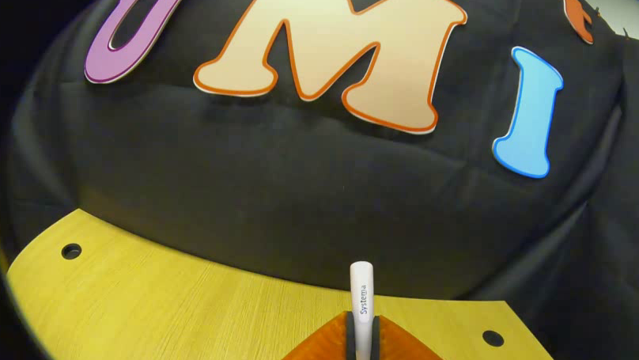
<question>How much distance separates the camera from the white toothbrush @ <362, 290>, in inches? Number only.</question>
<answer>5</answer>
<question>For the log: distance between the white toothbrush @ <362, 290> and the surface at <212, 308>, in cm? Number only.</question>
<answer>29</answer>
